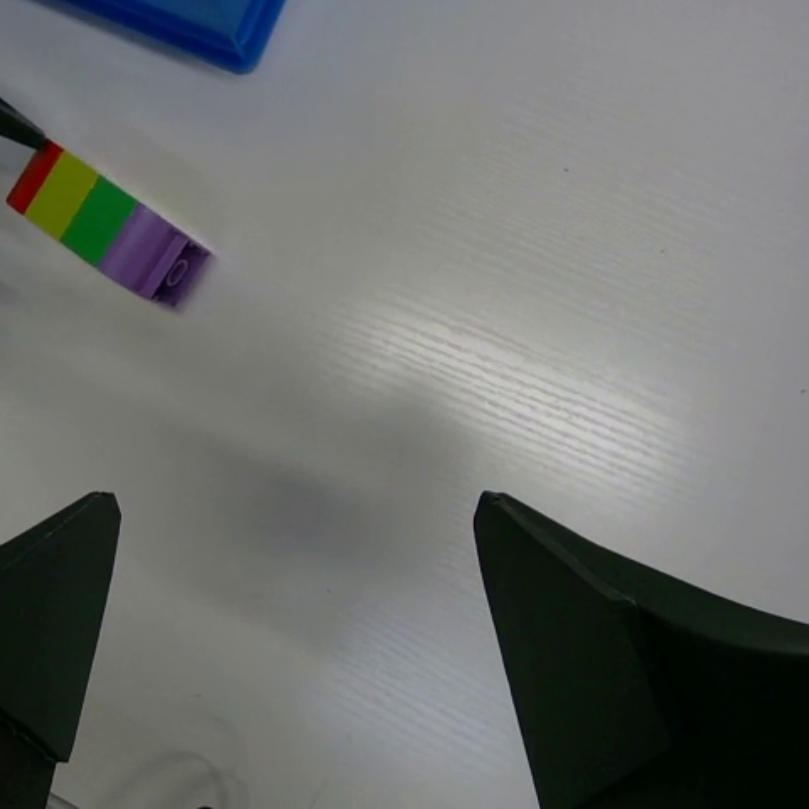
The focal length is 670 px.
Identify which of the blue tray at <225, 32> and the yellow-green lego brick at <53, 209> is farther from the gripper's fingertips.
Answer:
blue tray
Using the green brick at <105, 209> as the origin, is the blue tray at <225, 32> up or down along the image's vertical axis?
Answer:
up
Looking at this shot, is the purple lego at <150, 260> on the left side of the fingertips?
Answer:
Yes
